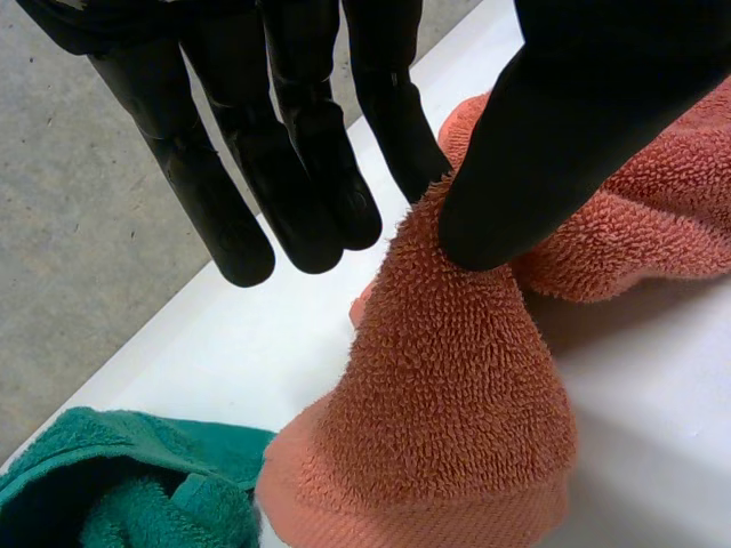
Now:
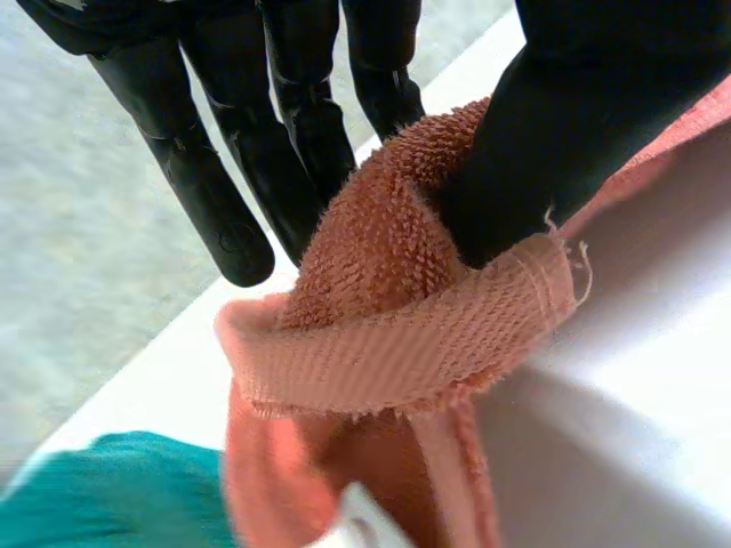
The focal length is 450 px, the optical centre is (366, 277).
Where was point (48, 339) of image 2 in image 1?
[28, 344]
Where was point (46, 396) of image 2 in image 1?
[27, 396]
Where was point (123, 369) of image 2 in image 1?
[99, 368]
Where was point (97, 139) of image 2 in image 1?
[69, 162]
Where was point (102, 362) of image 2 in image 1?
[79, 363]
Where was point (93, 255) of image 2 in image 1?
[68, 266]
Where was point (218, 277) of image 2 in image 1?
[185, 283]
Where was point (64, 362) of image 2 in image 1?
[43, 364]
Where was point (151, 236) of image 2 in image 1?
[121, 247]
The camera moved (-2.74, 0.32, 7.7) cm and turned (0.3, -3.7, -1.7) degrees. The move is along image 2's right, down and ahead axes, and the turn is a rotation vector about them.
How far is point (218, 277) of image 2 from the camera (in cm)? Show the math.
Same point in image 1: (185, 283)
Lens distortion: small
Corrected for the turn = (185, 283) rotated by (-0.3, 3.7, 1.7) degrees = (218, 280)
Parallax in y = 280 - 277 = 3 px, too small to triangulate
Depth by eye ~ 59.9 cm
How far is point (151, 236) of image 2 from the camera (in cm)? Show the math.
Same point in image 1: (121, 247)
Lens distortion: small
Corrected for the turn = (121, 247) rotated by (-0.3, 3.7, 1.7) degrees = (158, 244)
Parallax in y = 244 - 236 = 8 px, too small to triangulate
Depth by eye ~ 55.0 cm
